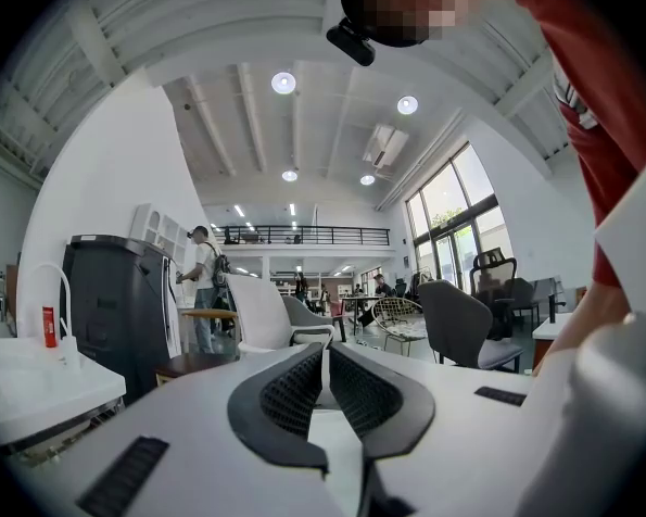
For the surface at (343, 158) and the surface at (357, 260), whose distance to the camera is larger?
surface at (357, 260)
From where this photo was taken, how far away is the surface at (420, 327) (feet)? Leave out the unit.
3.7
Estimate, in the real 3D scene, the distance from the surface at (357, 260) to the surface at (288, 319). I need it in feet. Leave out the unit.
19.0
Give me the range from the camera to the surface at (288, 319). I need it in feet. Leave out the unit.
3.3
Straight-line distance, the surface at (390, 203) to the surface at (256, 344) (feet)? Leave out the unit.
22.0
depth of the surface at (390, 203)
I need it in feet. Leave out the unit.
20.0
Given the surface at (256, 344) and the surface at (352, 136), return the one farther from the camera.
surface at (352, 136)
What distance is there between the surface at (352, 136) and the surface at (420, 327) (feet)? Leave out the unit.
18.6
